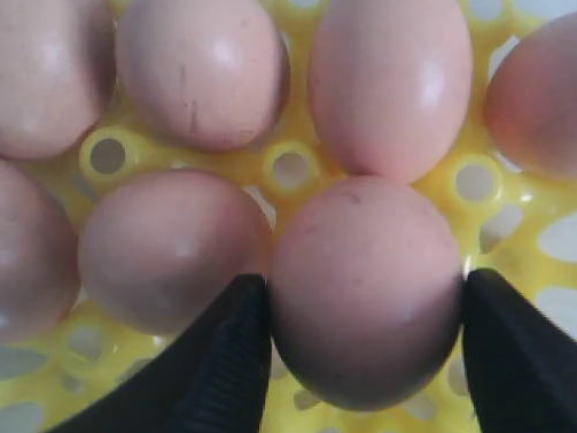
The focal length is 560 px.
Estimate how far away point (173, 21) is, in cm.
12.6
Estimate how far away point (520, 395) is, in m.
0.085
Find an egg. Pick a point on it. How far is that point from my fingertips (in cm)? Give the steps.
Where the fingertips would meet: pixel (364, 316), depth ≈ 12.0 cm
Egg: pixel (390, 67), depth ≈ 12.8 cm
Ahead = object depth - fingertip depth = 12.8 - 12.0 = 0.8 cm
Right of the fingertips ≈ 0.6 cm
Down from the fingertips ≈ -5.4 cm
Total distance = √(ahead² + right² + down²) = √(0.8² + 0.6² + (-5.4)²) = 5.5 cm
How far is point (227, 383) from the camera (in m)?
0.088
